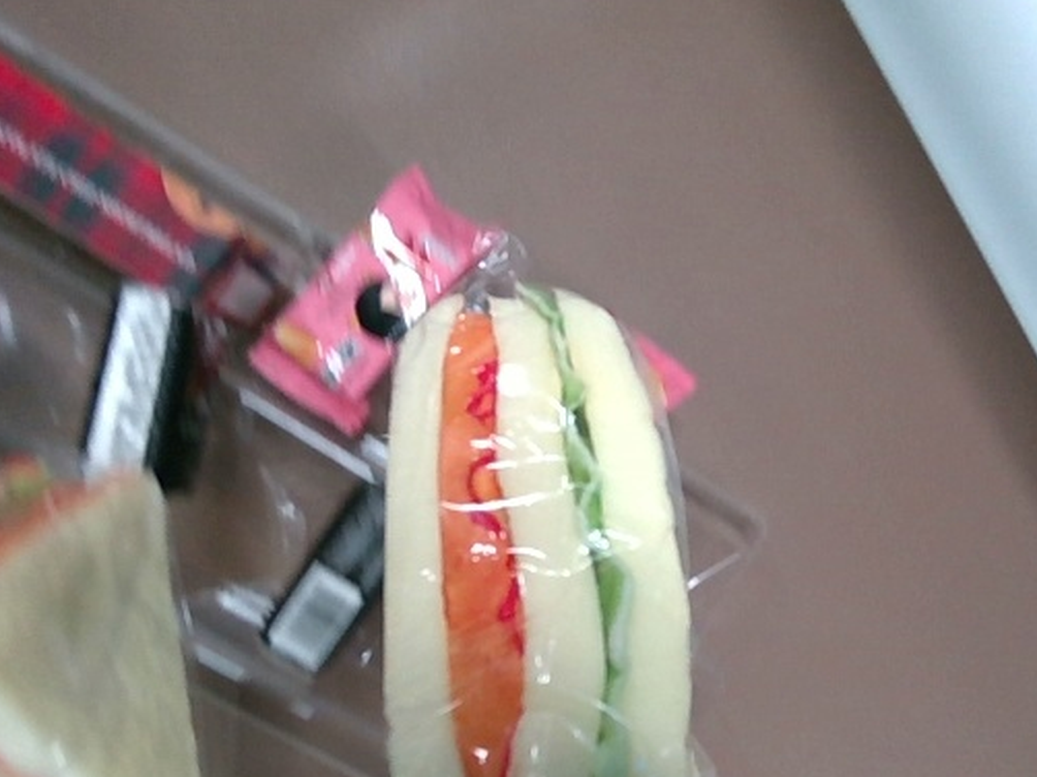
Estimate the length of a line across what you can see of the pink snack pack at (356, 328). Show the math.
Real span ≈ 11.7 cm
Edge pixels: (296, 400), (454, 212)
Span in the image = √((454 - 296)² + (400 - 212)²) = 246 px
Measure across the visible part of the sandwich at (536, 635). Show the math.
Real span ≈ 4.6 cm
Edge pixels: (386, 637), (688, 633)
Span in the image = √((688 - 386)² + (637 - 633)²) = 302 px
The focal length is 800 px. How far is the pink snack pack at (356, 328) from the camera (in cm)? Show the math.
Depth = focal length · real span / span in the image = 800 · 11.7 / 246 = 38.0 cm
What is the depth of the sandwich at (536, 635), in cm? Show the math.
Depth = focal length · real span / span in the image = 800 · 4.6 / 302 = 12.2 cm
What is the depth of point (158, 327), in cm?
27.8
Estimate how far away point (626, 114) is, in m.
0.45
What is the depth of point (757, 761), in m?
0.48
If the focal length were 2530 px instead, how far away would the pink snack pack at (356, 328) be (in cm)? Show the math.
Depth = focal length · real span / span in the image = 2530 · 11.7 / 246 = 120.3 cm
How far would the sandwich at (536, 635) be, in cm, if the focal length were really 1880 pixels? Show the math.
Depth = focal length · real span / span in the image = 1880 · 4.6 / 302 = 28.6 cm
